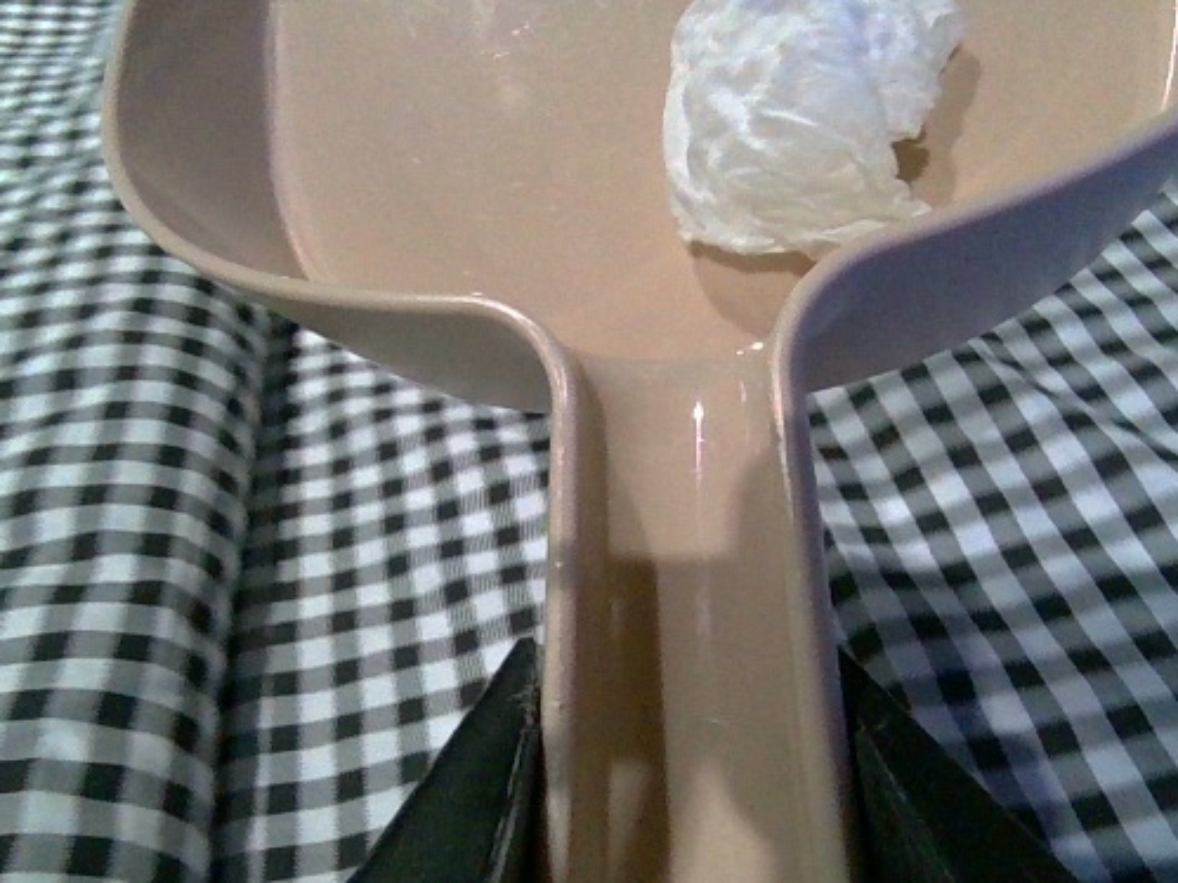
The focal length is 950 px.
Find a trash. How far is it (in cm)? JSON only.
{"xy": [803, 95], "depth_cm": 14.9}
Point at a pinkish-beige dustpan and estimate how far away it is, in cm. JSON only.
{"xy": [475, 152], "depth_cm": 20.1}
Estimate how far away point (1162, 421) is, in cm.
33.0
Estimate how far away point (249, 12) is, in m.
0.222
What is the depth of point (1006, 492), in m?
0.311
